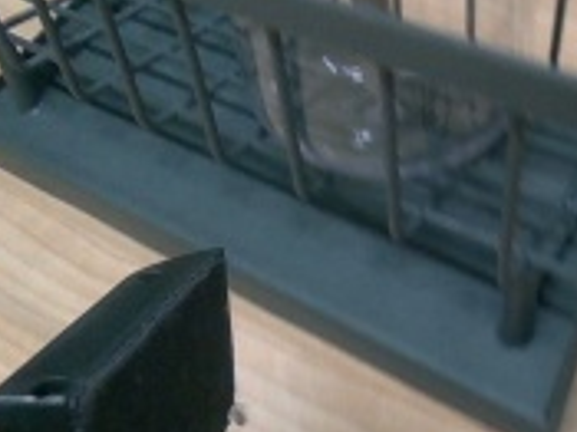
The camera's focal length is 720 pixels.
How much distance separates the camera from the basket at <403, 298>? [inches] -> 7.3 inches
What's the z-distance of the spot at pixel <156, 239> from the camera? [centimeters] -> 23.1 centimeters
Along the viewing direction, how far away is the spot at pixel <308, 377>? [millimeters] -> 194 millimeters
